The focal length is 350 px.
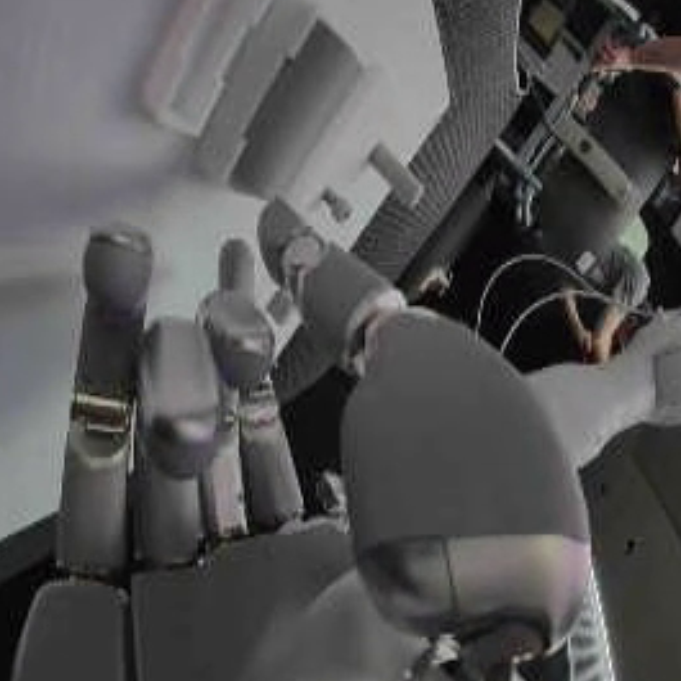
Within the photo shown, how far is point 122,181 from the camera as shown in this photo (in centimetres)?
10.1

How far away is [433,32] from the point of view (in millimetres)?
188

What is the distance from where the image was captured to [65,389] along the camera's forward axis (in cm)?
14.0

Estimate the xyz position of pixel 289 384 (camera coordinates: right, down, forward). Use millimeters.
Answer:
(-82, 56, 545)

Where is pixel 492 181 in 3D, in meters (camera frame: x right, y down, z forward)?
(0.565, -0.462, 1.157)

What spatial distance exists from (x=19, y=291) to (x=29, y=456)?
0.341 ft

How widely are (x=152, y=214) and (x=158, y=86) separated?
0.05 metres

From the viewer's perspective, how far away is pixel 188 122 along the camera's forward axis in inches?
3.88

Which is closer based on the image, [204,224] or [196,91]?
[196,91]

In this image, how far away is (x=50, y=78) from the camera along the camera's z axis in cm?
6.0

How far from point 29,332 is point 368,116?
203 millimetres

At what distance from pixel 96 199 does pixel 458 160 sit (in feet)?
1.57

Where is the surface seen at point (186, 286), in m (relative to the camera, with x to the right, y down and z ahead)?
(-0.083, -0.023, 0.173)

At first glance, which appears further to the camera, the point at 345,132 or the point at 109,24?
the point at 345,132

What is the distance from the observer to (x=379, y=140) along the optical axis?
227 mm

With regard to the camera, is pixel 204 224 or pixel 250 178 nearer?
pixel 250 178

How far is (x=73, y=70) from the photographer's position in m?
0.06

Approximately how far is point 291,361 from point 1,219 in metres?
0.40

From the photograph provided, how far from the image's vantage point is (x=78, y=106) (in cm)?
7.2

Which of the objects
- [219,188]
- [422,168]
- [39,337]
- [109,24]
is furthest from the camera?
[422,168]

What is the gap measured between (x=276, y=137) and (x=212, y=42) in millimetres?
35

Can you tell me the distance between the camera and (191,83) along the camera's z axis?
0.301ft

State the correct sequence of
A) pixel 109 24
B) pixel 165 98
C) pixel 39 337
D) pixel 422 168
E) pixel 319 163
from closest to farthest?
pixel 109 24 → pixel 165 98 → pixel 39 337 → pixel 319 163 → pixel 422 168
